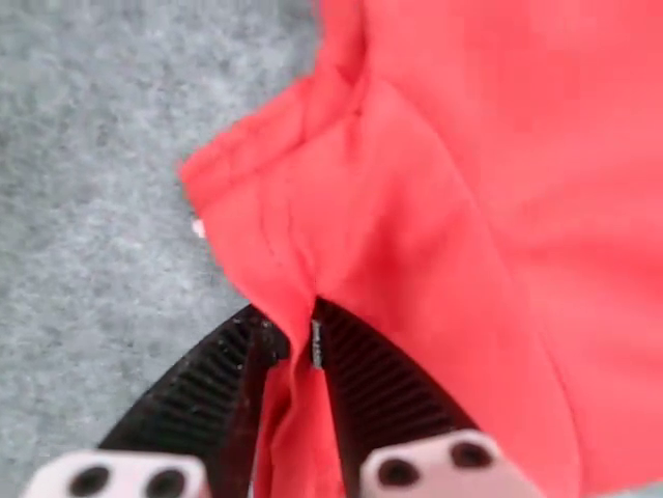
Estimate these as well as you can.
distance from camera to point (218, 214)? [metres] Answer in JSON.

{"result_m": 0.10}

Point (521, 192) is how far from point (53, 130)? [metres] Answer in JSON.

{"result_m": 0.10}

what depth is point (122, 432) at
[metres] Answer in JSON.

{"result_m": 0.08}

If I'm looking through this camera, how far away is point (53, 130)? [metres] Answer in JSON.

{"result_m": 0.10}

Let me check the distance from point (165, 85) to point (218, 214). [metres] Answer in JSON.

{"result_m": 0.03}

